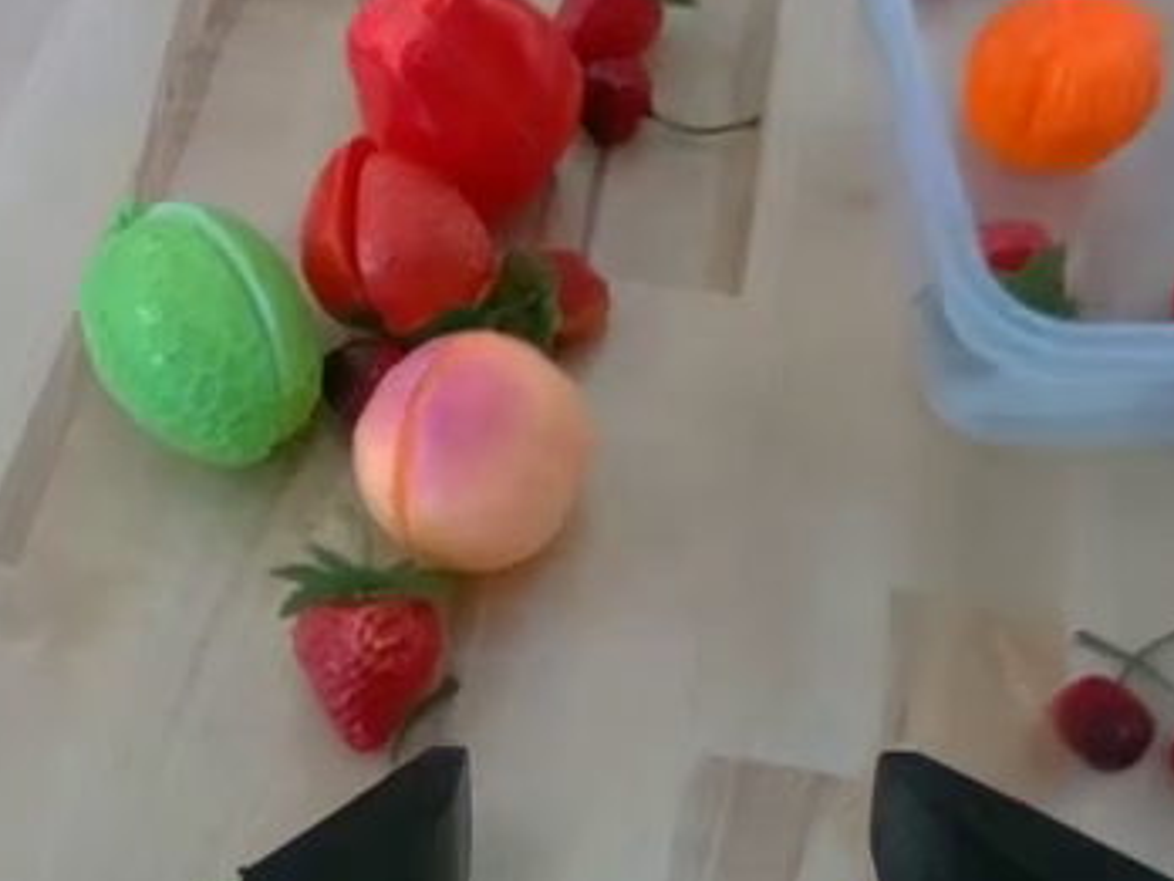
For the green ball to come early in a sideways sweep across the picture, which side should the sweep start on, left or right?

left

Because of the green ball, which side of the frame is the risky lane, left or right?

left

If someone blew on the strawberry at pixel [362, 646] from the side facing the middle of the photo, which way would it drift in the image, right or left?

left

